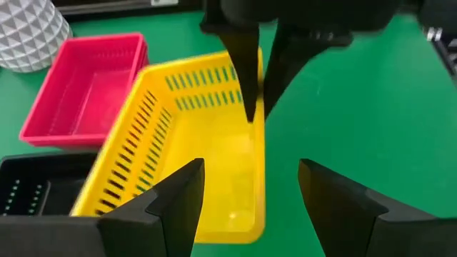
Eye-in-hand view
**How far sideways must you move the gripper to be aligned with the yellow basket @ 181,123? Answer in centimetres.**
Left: 6.0 centimetres

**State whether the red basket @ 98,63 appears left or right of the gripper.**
Left

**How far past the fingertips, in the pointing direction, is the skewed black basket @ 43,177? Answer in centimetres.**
Around 13.7 centimetres

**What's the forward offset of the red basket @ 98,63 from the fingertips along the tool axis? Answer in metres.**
Around 0.241 metres

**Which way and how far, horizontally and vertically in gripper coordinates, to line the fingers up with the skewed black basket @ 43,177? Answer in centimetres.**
Left: 23.0 centimetres, down: 8.8 centimetres

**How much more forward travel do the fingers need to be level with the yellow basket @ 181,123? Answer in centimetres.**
Around 12.5 centimetres

